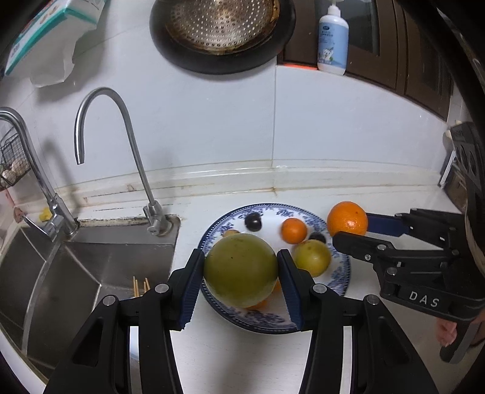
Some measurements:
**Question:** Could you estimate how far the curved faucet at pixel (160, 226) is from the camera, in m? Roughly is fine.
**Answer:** 0.31 m.

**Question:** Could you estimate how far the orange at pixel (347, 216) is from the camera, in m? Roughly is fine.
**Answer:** 0.14 m.

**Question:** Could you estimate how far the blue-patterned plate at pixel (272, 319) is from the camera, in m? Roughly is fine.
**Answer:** 0.18 m.

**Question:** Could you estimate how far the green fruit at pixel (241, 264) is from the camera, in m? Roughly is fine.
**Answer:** 0.09 m.

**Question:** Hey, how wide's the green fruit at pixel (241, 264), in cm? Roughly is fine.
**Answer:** 4 cm.

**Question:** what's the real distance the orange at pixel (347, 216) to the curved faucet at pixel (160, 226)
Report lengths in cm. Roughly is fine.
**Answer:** 29 cm.

